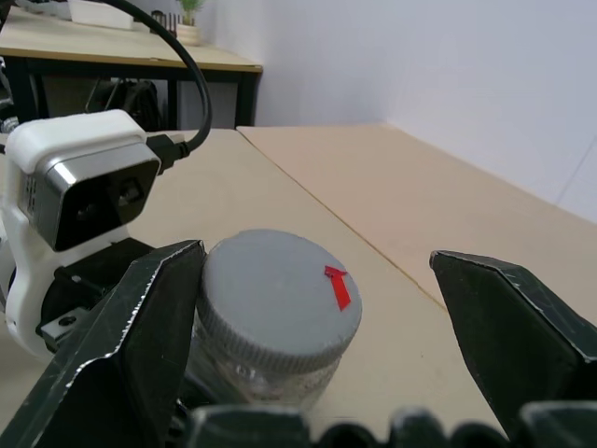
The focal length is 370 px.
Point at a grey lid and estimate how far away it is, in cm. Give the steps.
Pixel: (268, 307)
Endpoints: (204, 283), (359, 322)
Apparent span = √((359 - 204)² + (322 - 283)²) = 160 px
True span ≈ 4.0 cm
Distance = focal length · true span / apparent span = 370 · 4.0 / 160 = 9.2 cm
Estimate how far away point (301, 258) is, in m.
0.106
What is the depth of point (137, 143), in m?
0.142
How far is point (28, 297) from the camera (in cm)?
14.3
